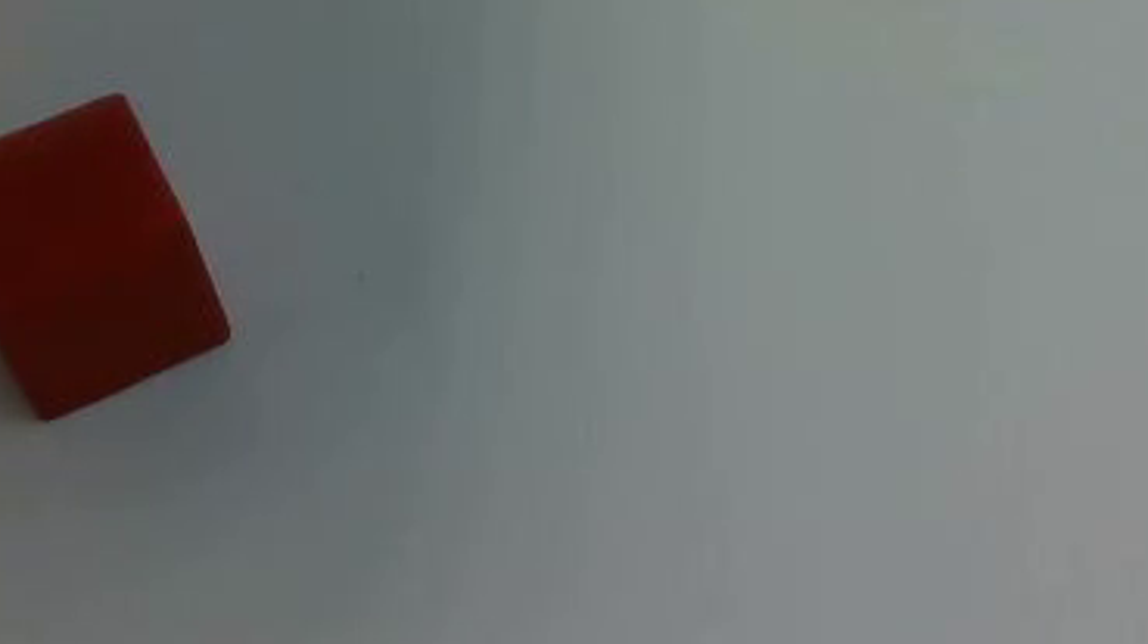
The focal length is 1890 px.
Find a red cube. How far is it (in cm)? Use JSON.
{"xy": [85, 269], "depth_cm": 43.8}
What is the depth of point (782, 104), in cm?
52.9
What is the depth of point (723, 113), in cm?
52.7
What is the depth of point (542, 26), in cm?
55.2
